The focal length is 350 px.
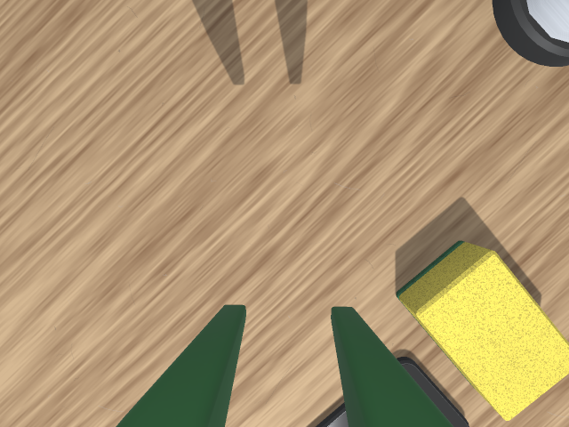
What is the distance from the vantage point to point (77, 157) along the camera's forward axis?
234 millimetres

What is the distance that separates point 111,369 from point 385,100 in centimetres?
26.4

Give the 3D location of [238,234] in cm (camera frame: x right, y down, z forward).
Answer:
(-3.1, 1.4, 24.1)

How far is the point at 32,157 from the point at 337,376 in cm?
25.6

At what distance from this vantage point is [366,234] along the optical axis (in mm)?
242

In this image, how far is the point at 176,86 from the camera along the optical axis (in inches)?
9.11

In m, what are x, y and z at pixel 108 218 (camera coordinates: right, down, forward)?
(-0.118, 0.003, 0.238)

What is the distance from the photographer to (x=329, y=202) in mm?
240

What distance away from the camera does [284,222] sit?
24.1 centimetres

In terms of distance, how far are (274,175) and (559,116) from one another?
197 mm

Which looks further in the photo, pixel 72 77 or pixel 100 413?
pixel 100 413

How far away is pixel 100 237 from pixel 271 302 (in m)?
0.12

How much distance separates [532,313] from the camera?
20.8 centimetres

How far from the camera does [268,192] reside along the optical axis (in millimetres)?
239

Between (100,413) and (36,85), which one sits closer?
(36,85)

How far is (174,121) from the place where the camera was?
0.766 ft
